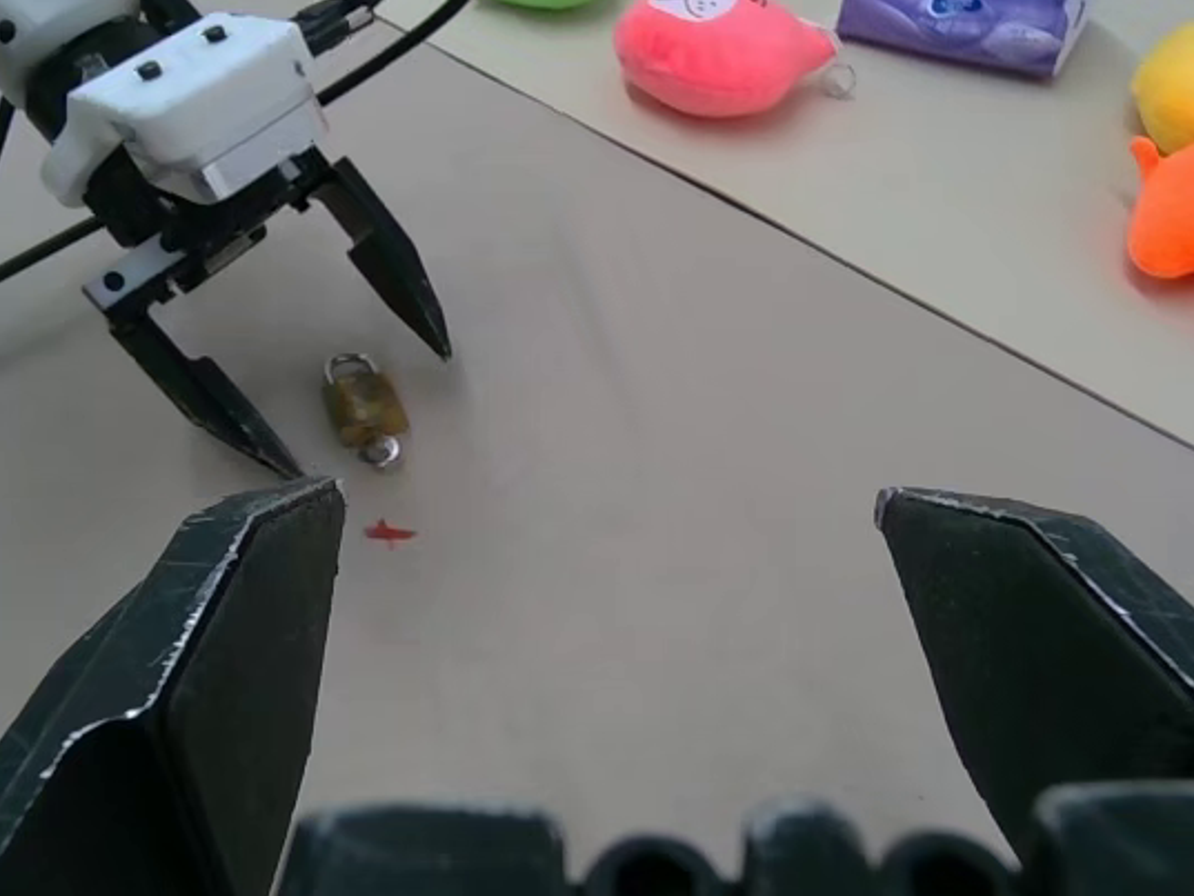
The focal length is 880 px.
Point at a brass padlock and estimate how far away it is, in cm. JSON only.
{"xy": [363, 401], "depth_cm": 30.8}
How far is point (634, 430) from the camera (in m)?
0.305
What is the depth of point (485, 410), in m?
0.310
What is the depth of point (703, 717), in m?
0.236
